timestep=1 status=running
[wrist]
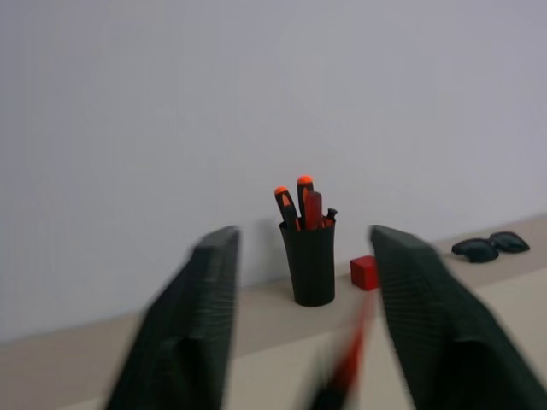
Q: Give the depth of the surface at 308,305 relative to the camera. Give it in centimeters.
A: 49.3 centimetres
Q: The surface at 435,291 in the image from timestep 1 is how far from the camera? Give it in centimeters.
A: 6.8 centimetres
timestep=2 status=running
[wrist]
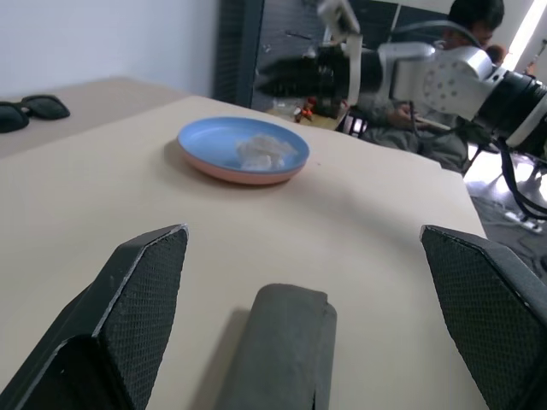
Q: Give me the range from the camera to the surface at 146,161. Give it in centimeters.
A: 46.3 centimetres
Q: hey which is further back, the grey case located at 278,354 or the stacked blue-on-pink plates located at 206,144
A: The stacked blue-on-pink plates
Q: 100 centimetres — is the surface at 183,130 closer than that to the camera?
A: Yes
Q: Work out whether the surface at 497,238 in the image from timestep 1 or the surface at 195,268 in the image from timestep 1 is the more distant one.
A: The surface at 497,238 in the image from timestep 1
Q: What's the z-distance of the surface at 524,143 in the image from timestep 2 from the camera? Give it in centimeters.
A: 33.3 centimetres
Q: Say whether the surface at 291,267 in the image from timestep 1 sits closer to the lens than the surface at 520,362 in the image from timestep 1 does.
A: No
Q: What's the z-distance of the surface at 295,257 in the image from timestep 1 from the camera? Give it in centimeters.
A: 50.5 centimetres
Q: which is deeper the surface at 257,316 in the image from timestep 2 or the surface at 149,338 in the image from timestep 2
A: The surface at 257,316 in the image from timestep 2
